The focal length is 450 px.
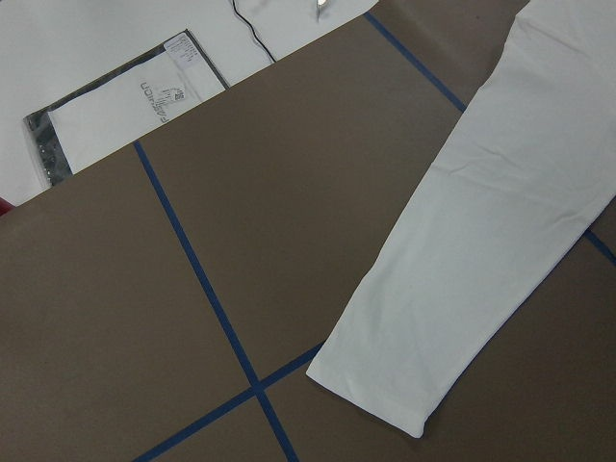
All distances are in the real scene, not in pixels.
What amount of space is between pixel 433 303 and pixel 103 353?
1.264ft

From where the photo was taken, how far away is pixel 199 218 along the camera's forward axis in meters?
0.582

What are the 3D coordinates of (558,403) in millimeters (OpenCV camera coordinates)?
(243, 166, 434)

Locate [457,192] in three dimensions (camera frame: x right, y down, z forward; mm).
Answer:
(180, -49, 541)

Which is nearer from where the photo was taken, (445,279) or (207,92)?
(445,279)

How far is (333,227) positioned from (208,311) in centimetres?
18.0

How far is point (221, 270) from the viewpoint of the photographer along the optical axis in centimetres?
54.7

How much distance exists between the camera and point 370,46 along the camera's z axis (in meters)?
0.659

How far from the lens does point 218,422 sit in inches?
18.71

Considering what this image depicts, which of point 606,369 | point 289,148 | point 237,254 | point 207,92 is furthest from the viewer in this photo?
point 207,92

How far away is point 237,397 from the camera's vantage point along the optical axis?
48.2 cm

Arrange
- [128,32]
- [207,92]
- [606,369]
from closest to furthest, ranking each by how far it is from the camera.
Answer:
[606,369], [207,92], [128,32]

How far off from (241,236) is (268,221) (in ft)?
0.126

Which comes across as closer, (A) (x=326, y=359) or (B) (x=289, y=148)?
(A) (x=326, y=359)

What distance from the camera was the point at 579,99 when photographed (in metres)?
0.569

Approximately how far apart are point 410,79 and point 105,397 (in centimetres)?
55.8

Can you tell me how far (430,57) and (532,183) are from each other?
0.771 ft

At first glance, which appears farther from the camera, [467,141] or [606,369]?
[467,141]

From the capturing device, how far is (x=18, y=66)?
0.920m

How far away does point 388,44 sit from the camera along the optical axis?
65.5 cm

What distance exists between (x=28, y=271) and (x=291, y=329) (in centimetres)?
36.3

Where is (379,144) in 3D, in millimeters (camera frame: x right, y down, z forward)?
(93, -116, 587)

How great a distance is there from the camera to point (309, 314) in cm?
50.8
